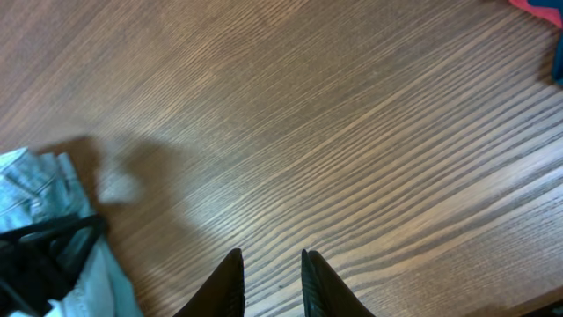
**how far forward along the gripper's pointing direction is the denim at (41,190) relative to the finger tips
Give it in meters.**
0.218

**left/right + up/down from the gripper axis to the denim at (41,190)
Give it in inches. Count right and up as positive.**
(-11.3, -4.1)

